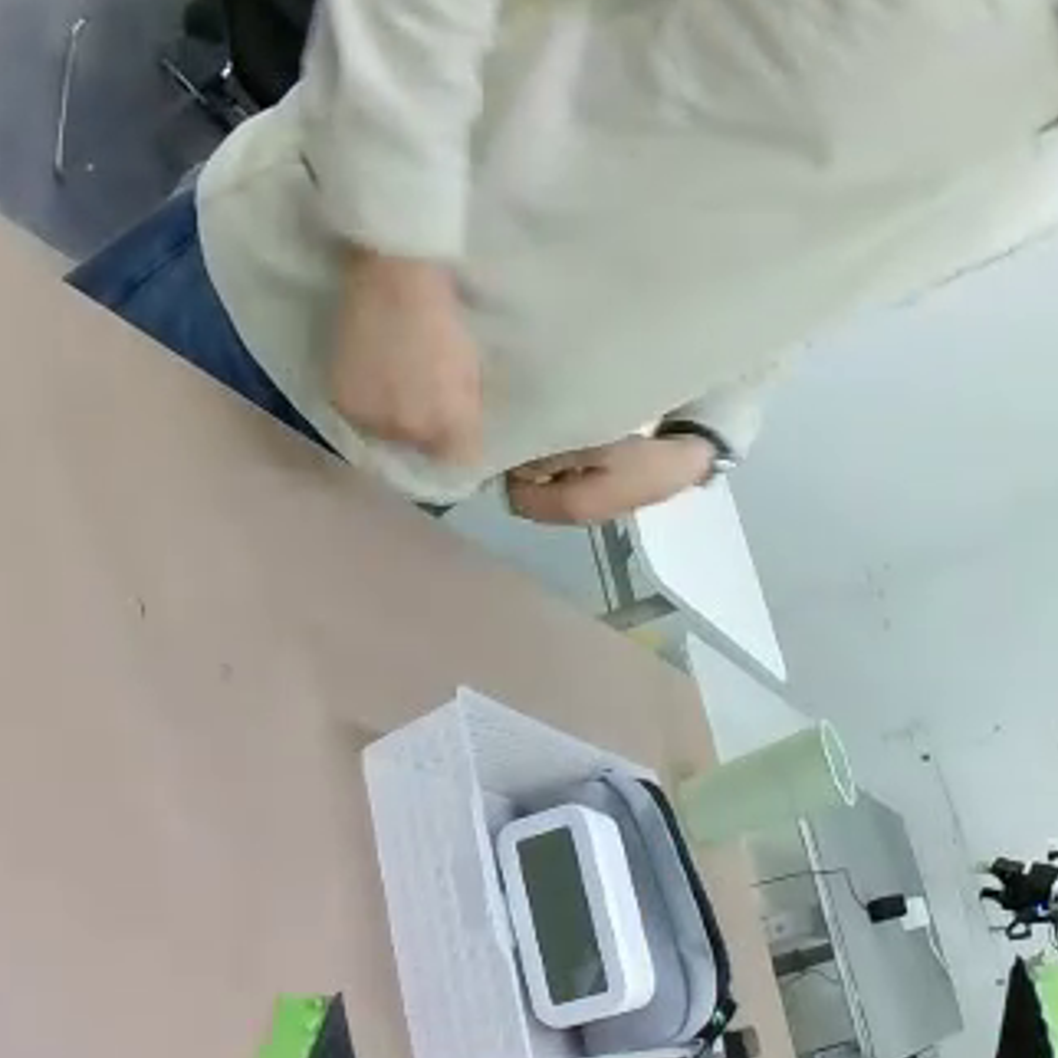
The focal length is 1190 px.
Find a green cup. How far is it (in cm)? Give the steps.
Location: (790, 780)
Endpoints: (752, 752), (777, 827)
Size in pixels = sqrt((777 - 752)**2 + (827 - 752)**2) = 79 px
True size ~ 7.5 cm
Distance from the camera = focal length * true size / size in pixels = 1190 * 7.5 / 79 = 113.0 cm
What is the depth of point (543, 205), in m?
0.669
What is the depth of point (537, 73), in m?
0.624
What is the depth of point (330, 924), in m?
0.581
